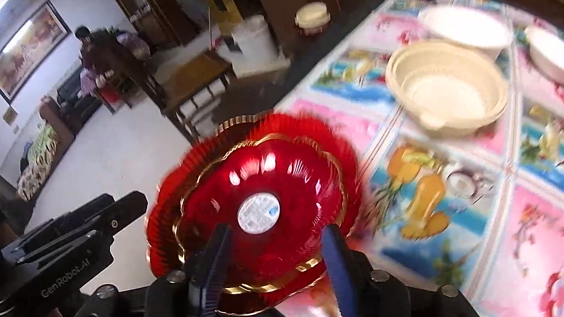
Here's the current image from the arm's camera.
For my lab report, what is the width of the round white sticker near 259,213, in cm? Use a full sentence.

The physical width of the round white sticker near 259,213 comes out to 4.4cm.

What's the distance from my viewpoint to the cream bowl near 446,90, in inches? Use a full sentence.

The cream bowl near 446,90 has a depth from the camera of 9.8in.

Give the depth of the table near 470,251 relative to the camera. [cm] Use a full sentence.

In camera coordinates, the table near 470,251 has a depth of 14.8cm.

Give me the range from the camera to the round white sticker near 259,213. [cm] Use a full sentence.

The round white sticker near 259,213 appears at a camera distance of 23.8cm.

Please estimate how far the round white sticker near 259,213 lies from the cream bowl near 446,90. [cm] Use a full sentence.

Measured in 3D, the distance from the round white sticker near 259,213 to the cream bowl near 446,90 is 27.2cm.

